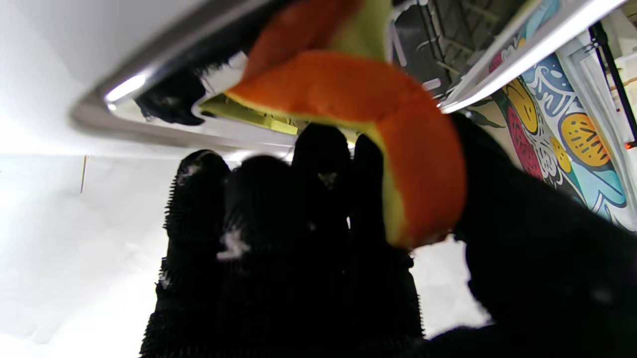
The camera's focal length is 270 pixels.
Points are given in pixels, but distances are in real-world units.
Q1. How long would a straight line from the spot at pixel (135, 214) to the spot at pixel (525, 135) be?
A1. 43.7 in

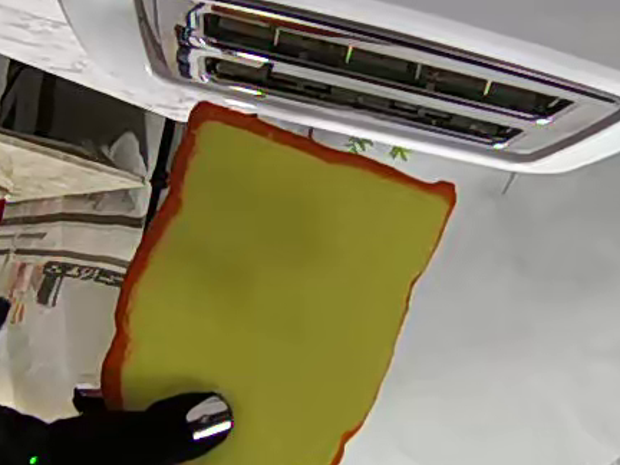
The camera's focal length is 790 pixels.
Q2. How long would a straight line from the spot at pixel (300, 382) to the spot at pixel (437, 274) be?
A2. 26.2 in

